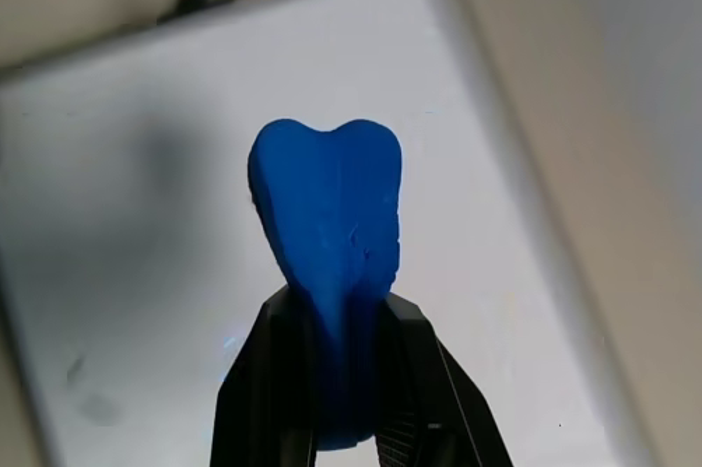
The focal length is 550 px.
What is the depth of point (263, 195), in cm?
11.7
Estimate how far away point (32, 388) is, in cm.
22.0
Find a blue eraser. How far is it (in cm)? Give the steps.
Position in the image: (325, 186)
Endpoints: (325, 132), (325, 448)
Size in the image = 448 - 132 = 316 px
True size ≈ 6.7 cm
Depth = focal length × true size / size in the image = 550 × 6.7 / 316 = 11.7 cm
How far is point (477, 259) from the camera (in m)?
0.241
